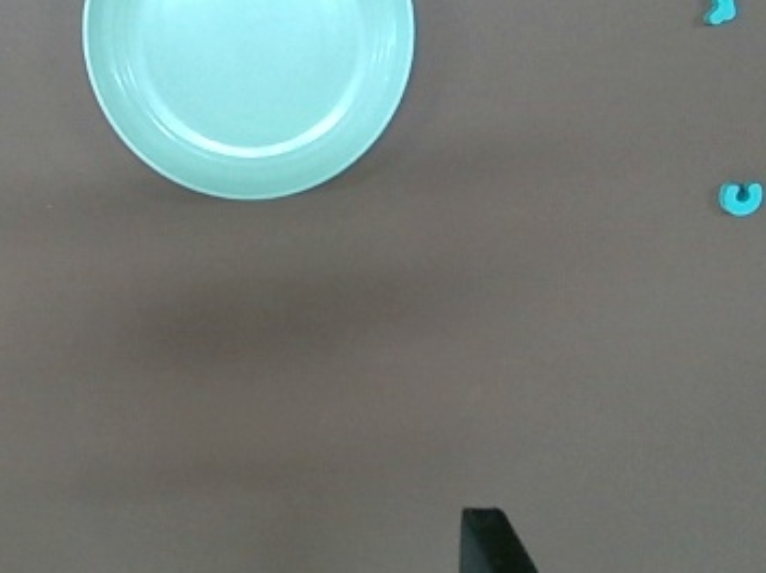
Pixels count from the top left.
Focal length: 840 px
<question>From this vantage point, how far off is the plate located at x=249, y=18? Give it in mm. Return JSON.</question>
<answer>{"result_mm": 514}</answer>
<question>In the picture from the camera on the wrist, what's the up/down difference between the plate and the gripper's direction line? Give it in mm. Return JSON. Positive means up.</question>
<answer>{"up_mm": 149}</answer>
